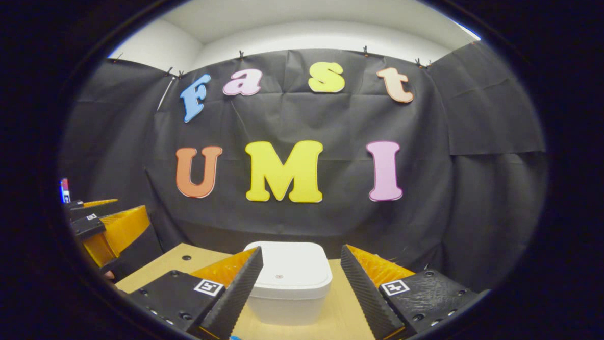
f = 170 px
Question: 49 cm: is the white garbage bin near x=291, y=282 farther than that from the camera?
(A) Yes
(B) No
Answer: (B) No

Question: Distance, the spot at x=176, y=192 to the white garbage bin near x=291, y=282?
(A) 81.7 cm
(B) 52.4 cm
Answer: (A) 81.7 cm

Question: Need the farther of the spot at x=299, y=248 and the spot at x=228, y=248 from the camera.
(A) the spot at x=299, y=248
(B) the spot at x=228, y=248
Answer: (B) the spot at x=228, y=248

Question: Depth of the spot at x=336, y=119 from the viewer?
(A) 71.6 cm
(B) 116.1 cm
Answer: (A) 71.6 cm

